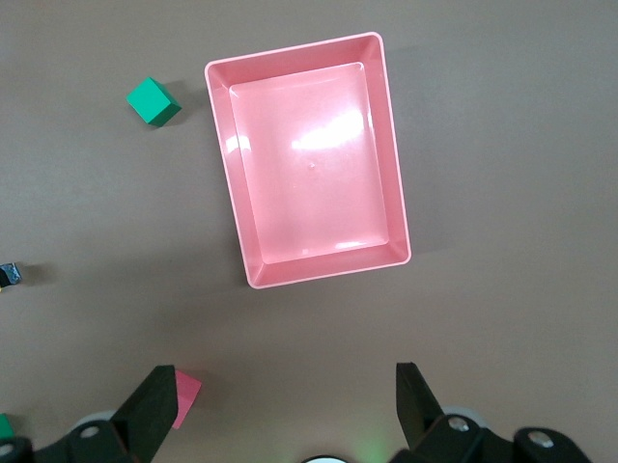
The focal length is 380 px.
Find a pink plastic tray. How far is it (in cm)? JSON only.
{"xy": [303, 115], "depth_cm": 59.7}
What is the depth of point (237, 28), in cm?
57.5
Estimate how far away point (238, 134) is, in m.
0.602
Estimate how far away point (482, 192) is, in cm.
61.9
